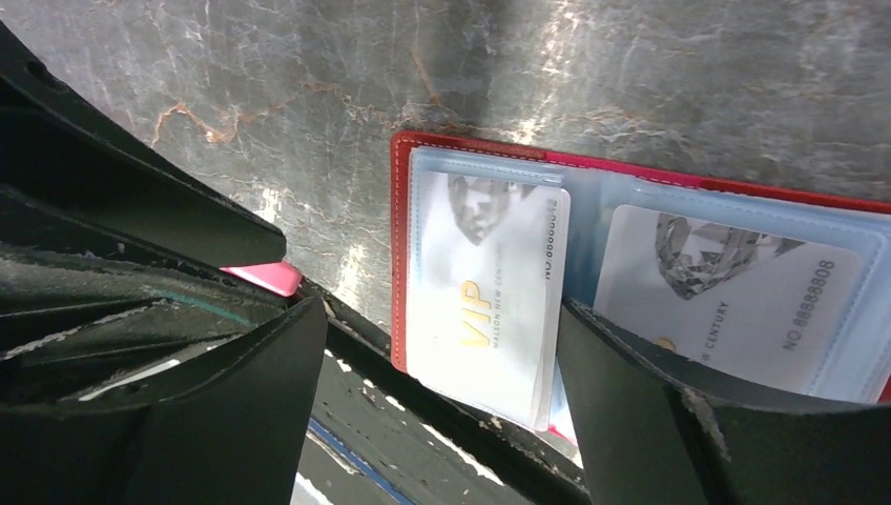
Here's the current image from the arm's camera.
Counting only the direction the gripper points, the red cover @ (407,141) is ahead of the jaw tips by six centimetres.
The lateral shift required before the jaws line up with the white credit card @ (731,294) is seven centimetres to the right.
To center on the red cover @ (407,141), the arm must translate left.
